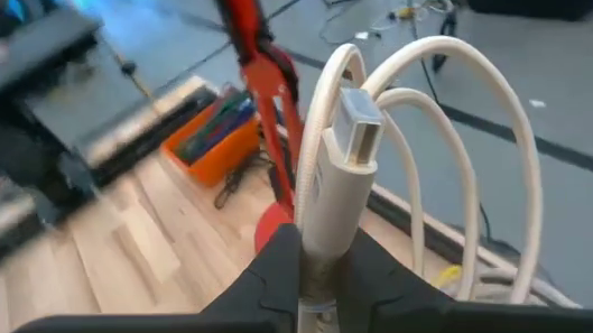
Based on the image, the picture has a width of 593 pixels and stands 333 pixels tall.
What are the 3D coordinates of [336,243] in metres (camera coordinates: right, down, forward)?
(0.009, 0.018, 0.084)

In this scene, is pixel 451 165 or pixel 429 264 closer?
pixel 429 264

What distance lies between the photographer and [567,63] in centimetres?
183.1

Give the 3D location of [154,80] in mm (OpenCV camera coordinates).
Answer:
(-1201, -726, 3014)

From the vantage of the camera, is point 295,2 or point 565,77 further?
point 295,2

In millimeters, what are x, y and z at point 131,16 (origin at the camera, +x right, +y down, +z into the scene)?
(-1979, -1802, 4280)

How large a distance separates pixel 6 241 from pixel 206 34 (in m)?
3.02

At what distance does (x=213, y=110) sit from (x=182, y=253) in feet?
0.86

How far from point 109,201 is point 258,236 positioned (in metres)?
0.37

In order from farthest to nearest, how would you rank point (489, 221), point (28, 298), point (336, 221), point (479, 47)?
point (479, 47), point (489, 221), point (28, 298), point (336, 221)

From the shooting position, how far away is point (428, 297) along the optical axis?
0.06 meters

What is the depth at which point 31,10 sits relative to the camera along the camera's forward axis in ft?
4.39

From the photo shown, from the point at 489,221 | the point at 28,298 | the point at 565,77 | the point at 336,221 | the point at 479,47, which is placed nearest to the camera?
the point at 336,221

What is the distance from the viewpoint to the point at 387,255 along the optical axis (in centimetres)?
8.2

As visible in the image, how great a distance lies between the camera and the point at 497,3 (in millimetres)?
2231

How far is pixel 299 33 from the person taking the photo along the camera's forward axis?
283.9 centimetres

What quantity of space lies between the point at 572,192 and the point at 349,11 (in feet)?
6.71

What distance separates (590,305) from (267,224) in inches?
44.78

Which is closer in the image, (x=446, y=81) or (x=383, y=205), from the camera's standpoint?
(x=383, y=205)

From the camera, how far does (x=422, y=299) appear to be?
0.210 feet

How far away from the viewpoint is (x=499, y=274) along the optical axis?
39.7cm

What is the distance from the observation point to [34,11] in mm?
1333

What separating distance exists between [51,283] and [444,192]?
1373 millimetres
